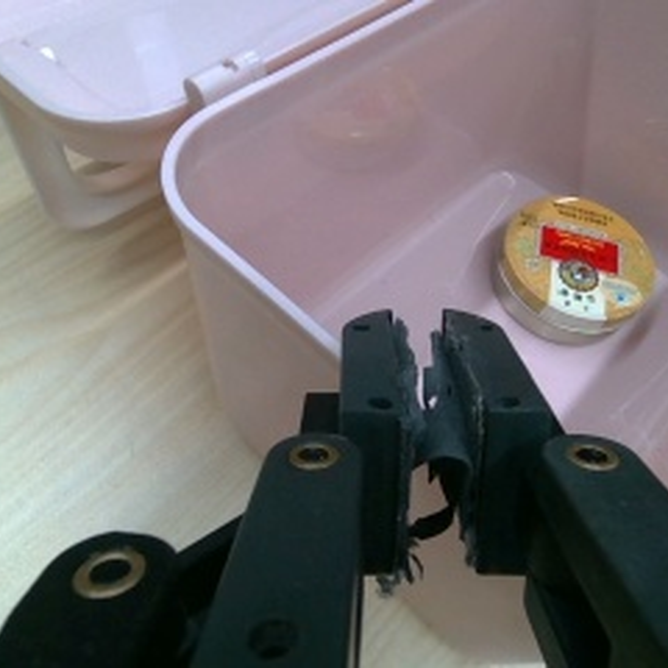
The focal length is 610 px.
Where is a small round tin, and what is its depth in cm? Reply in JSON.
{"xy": [574, 268], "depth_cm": 26.7}
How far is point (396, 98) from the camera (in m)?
0.20
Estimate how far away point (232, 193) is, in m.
0.17
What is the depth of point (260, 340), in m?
0.14
